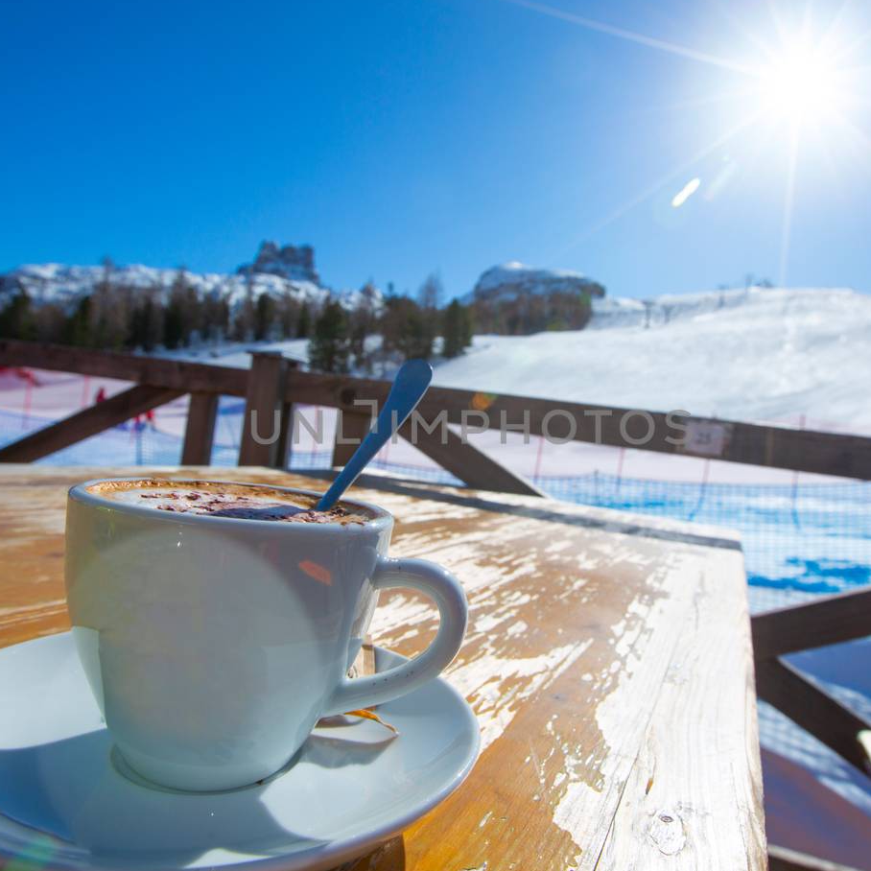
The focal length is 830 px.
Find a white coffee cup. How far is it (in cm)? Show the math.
Pixel: (234, 631)
Edge pixels: (74, 634), (464, 624)
Size in the image = sqrt((464 - 74)^2 + (634 - 624)^2) = 390 px
Actual size: about 10.9 cm
Distance = focal length * actual size / size in the image = 830 * 10.9 / 390 = 23.2 cm
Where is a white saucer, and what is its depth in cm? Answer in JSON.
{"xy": [125, 831], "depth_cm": 21.3}
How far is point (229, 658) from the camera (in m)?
0.230
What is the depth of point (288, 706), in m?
0.237
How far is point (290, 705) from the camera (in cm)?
23.7
